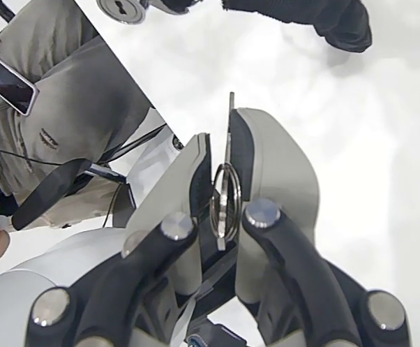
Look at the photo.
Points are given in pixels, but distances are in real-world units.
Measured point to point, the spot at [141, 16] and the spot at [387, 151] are 30.1 cm apart.
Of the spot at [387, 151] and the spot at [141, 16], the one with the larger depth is the spot at [387, 151].
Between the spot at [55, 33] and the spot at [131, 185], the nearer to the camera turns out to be the spot at [55, 33].
